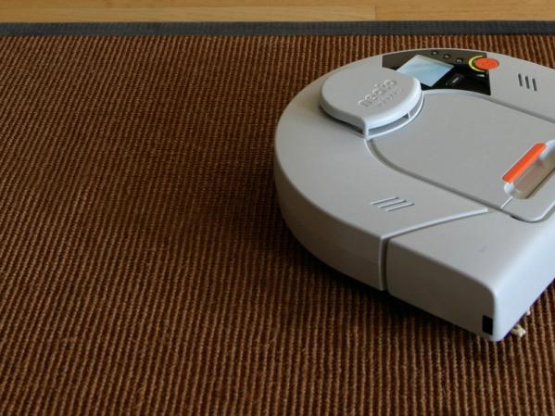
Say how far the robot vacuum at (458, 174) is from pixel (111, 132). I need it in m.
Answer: approx. 0.45m
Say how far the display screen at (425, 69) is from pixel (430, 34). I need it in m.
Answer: approx. 0.28m
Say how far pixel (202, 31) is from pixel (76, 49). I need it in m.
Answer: approx. 0.16m
